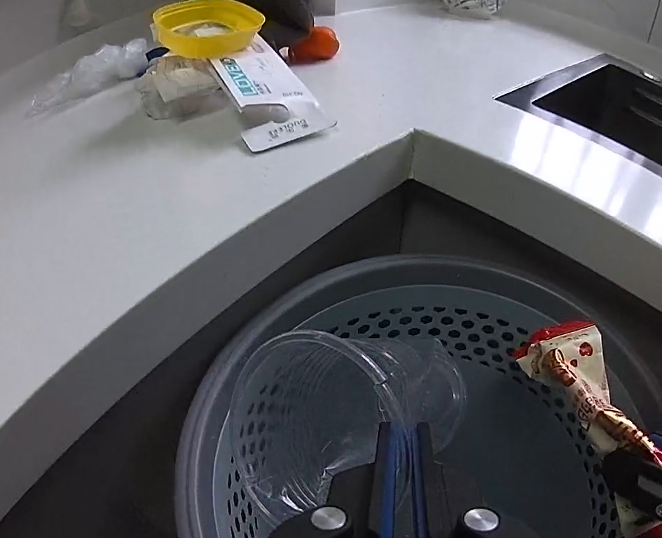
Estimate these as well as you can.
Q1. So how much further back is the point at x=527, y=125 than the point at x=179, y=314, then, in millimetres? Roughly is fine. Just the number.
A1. 89

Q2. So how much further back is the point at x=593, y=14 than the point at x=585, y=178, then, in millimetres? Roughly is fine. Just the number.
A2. 328

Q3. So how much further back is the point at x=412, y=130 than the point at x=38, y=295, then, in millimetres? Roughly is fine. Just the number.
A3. 89

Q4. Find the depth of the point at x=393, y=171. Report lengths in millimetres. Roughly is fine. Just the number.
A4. 257

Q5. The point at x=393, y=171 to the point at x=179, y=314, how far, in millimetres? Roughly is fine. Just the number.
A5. 151

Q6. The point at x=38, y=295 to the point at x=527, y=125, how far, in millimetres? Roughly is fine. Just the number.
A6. 305

